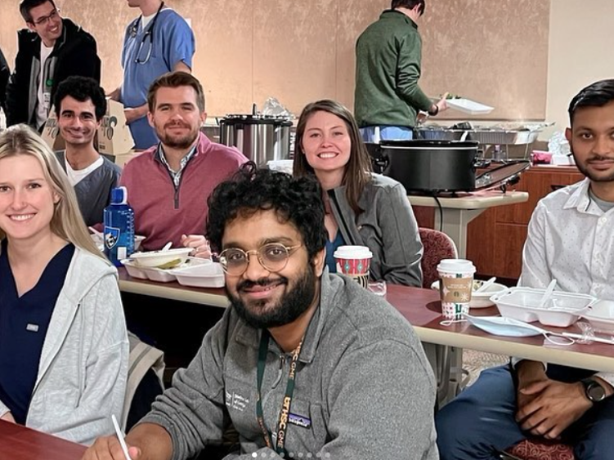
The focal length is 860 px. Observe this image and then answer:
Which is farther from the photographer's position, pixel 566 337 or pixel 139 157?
pixel 139 157

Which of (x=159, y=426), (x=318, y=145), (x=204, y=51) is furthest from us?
(x=204, y=51)

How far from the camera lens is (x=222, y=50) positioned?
27.1ft

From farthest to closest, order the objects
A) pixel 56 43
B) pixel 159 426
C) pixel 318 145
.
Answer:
pixel 56 43, pixel 318 145, pixel 159 426

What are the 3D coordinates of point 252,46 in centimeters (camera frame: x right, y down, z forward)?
(-52, -174, 810)

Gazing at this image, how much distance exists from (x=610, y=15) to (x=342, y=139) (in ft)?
12.5

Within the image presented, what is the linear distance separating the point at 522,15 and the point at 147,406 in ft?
17.0

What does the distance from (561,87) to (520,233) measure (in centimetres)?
125

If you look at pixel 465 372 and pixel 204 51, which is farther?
pixel 204 51

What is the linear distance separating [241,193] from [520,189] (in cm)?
446

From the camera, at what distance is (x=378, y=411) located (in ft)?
4.40

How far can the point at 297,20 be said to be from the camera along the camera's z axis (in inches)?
305

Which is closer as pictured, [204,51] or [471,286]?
[471,286]

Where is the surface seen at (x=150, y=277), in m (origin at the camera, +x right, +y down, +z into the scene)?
(-0.48, 0.15, 2.63)

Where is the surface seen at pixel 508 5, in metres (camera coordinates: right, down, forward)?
(1.51, -1.69, 6.43)

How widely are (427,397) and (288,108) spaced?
21.8ft

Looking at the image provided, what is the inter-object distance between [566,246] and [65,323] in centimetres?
131

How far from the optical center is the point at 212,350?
1.69 meters

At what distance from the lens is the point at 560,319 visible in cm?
196

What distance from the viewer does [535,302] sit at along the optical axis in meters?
2.09

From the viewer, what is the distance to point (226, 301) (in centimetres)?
238

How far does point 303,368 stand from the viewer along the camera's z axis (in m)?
1.50

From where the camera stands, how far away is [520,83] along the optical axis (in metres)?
6.42
